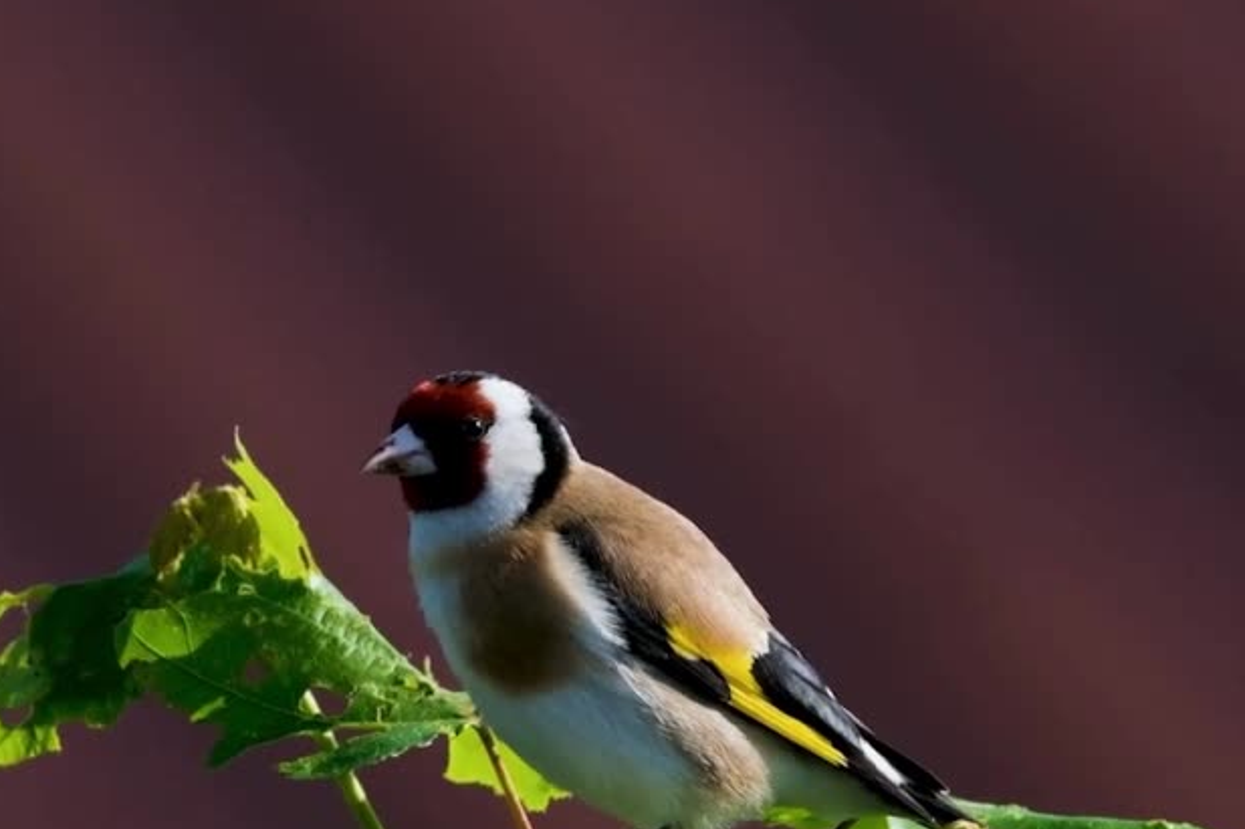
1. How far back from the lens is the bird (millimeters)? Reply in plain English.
From where the picture was taken, the bird is about 721 mm away.
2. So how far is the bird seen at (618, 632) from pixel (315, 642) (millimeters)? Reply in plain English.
Between the bird seen at (618, 632) and pixel (315, 642), the distance is 131 mm.
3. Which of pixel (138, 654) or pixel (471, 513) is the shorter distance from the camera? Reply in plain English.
In the depth comparison of pixel (138, 654) and pixel (471, 513), the closer one is pixel (138, 654).
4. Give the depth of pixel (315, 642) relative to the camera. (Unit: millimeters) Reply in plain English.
Measured from the camera, pixel (315, 642) is 601 mm away.
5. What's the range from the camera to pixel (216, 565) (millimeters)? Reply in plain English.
Pixel (216, 565) appears at a camera distance of 606 mm.
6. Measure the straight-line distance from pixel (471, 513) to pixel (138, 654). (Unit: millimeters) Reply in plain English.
The straight-line distance between pixel (471, 513) and pixel (138, 654) is 137 mm.
